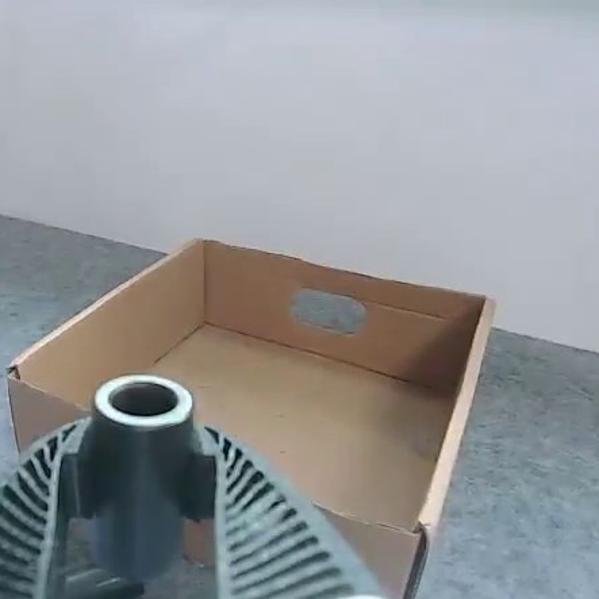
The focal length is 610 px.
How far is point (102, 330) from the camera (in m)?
0.345
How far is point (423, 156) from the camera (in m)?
0.445
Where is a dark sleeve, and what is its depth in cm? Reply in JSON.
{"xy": [141, 467], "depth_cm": 11.3}
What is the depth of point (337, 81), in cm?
45.1
